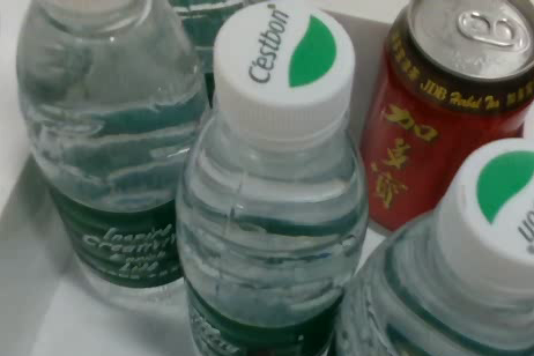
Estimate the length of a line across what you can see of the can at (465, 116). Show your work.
Actual size ~ 6.2 cm
Edges: (375, 94), (522, 130)
Apparent size = sqrt((522 - 375)**2 + (130 - 94)**2) = 151 px
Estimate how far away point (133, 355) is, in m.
0.312
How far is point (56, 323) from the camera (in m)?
0.314
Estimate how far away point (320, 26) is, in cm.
16.5
